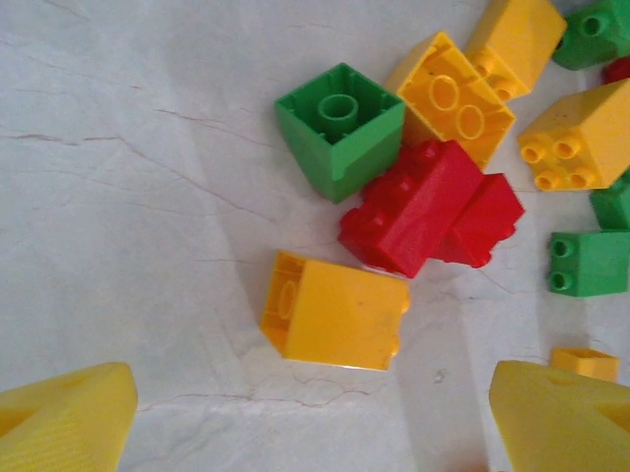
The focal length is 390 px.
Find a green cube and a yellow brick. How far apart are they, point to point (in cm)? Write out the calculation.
Green cube: pixel (340, 128), depth ~ 12.8 cm
Yellow brick: pixel (335, 313), depth ~ 12.0 cm
Difference in the image plane ~ 6.0 cm
Depth difference = 12.8 - 12.0 = 0.8 cm
Total distance = sqrt(difference in the image plane**2 + depth difference**2) = sqrt(6.0**2 + 0.8**2) = 6.1 cm
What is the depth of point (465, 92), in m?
0.149
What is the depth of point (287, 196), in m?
0.146
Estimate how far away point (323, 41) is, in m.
0.147
